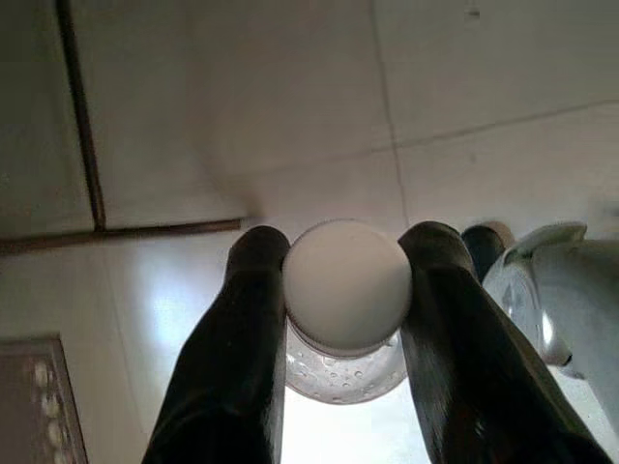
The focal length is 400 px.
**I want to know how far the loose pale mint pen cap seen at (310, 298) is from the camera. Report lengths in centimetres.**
not in the image

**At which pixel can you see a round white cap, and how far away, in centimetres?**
(345, 285), 8.0 cm

